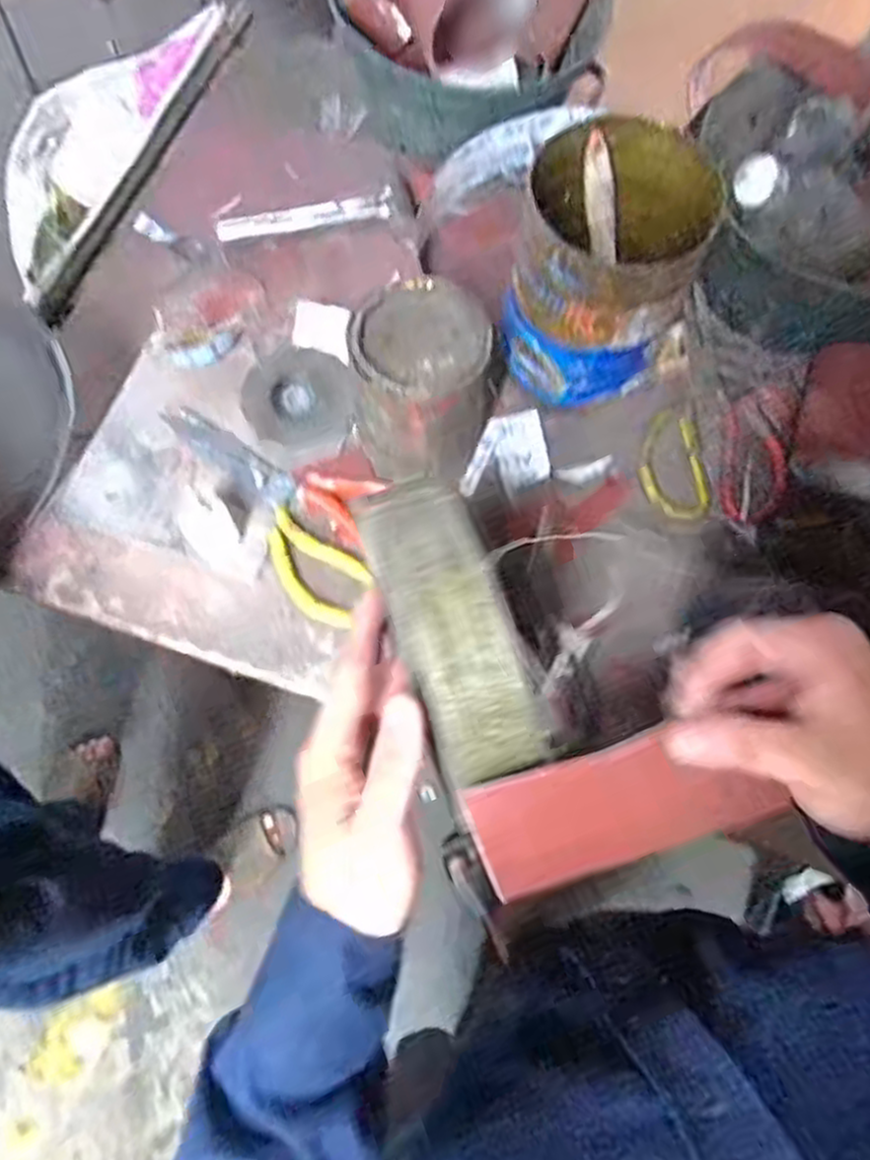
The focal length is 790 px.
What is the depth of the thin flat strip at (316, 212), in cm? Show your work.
Edge pixels: (216, 237), (393, 203)
True size across the line of sight ≈ 15.4 cm
Size in pixels = √((393 - 216)² + (237 - 203)²) = 180 px
Distance from the camera = focal length × true size / size in pixels = 790 × 15.4 / 180 = 67.6 cm
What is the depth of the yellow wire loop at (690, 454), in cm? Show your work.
Edge pixels: (666, 408), (693, 522)
True size across the line of sight ≈ 9.0 cm
Size in pixels = √((693 - 666)² + (522 - 408)²) = 117 px
Distance from the camera = focal length × true size / size in pixels = 790 × 9.0 / 117 = 60.8 cm
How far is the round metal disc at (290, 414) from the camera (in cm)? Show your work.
Edge pixels: (291, 345), (291, 469)
True size across the line of sight ≈ 9.8 cm
Size in pixels = 469 - 345 = 124 px
Distance from the camera = focal length × true size / size in pixels = 790 × 9.8 / 124 = 62.4 cm
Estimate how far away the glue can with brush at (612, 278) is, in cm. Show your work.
Edge pixels: (636, 116), (578, 407)
True size across the line of sight ≈ 21.6 cm
Size in pixels = √((636 - 578)² + (407 - 116)²) = 297 px
Distance from the camera = focal length × true size / size in pixels = 790 × 21.6 / 297 = 57.5 cm
